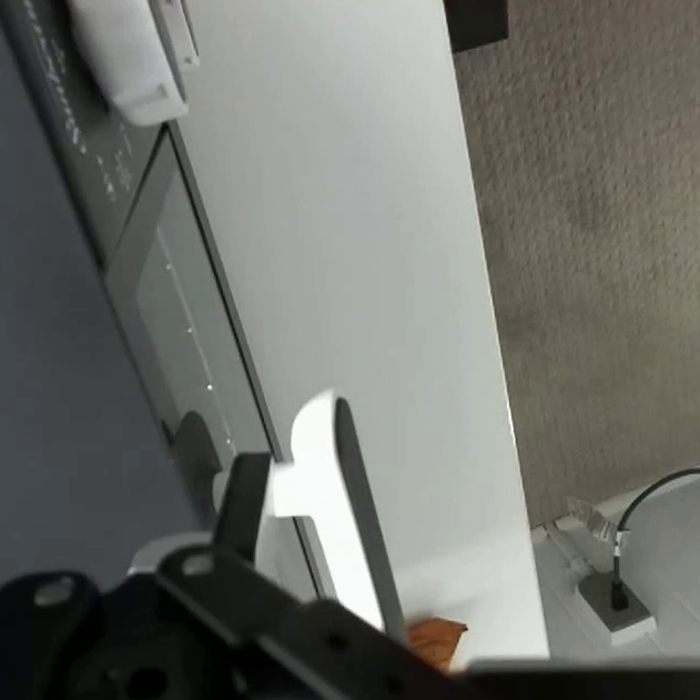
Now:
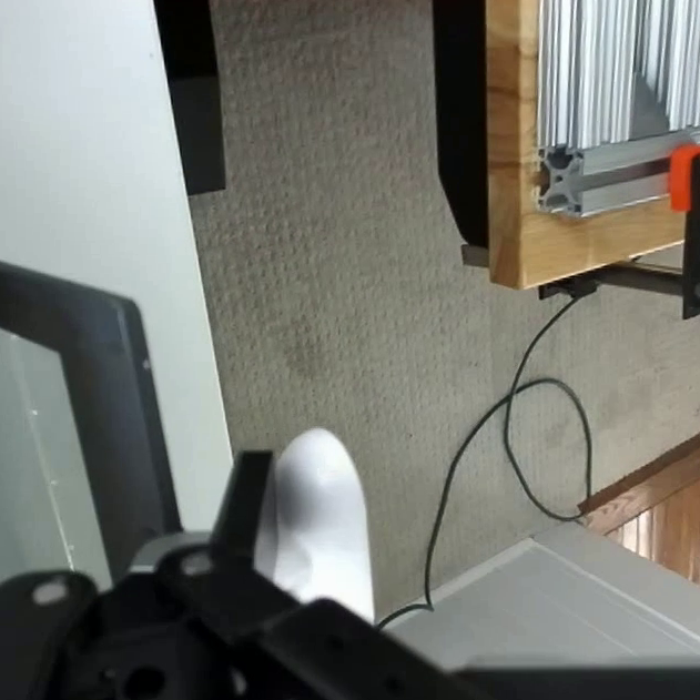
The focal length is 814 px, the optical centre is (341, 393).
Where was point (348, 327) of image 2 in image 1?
[638, 178]
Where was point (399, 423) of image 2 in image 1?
[691, 280]
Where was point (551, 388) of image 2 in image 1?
out of view
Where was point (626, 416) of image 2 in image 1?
out of view
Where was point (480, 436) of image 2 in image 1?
out of view
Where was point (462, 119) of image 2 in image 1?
out of view
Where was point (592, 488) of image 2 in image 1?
out of view
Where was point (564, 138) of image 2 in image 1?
out of view
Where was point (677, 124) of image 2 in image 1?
out of view
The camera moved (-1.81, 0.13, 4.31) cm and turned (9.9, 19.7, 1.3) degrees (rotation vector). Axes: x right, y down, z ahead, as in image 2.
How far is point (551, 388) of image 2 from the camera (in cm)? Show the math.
In image 1: out of view, so can't triangulate
Depth: about 165.9 cm
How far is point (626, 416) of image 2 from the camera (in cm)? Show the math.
In image 1: out of view, so can't triangulate
Depth: about 183.2 cm
